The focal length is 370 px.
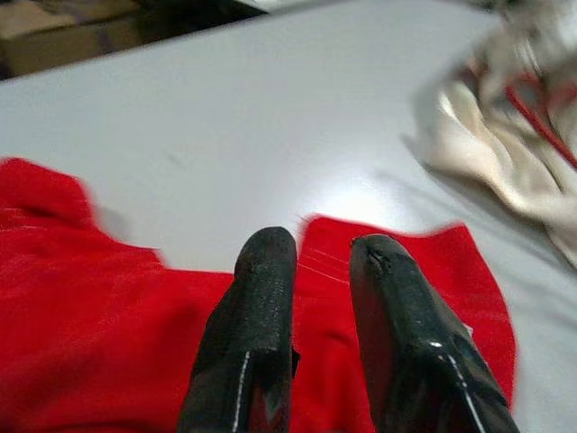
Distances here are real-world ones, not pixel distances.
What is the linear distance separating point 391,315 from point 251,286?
26mm

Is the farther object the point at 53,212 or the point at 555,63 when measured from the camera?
the point at 555,63

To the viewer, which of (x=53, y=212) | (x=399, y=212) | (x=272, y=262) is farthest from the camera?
(x=399, y=212)

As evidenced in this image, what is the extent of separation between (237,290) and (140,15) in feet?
4.093

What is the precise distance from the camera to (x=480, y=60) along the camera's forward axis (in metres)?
0.368

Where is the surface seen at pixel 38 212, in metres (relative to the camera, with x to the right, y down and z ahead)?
(-0.161, -0.005, 0.231)

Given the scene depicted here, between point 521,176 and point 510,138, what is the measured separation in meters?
0.051

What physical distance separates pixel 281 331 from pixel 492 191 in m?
0.324

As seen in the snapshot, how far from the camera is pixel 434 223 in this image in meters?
0.294

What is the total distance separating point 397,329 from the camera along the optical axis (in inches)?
2.43

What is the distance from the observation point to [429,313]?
6.3 cm

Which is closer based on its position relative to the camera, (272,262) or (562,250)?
(272,262)

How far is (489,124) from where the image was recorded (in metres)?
0.348

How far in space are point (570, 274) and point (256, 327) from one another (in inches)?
11.70

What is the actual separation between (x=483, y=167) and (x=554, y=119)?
0.332 feet

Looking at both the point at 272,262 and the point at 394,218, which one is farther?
the point at 394,218

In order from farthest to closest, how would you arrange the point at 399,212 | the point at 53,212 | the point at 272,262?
the point at 399,212, the point at 53,212, the point at 272,262

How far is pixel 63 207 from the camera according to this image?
0.232 metres

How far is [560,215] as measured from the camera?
0.272m

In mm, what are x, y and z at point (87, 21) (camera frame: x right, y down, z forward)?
(-581, -570, 1025)

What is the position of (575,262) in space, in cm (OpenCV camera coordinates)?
(21.4, 3.1, 27.0)

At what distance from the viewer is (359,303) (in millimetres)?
88

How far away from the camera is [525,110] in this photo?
33.7 centimetres
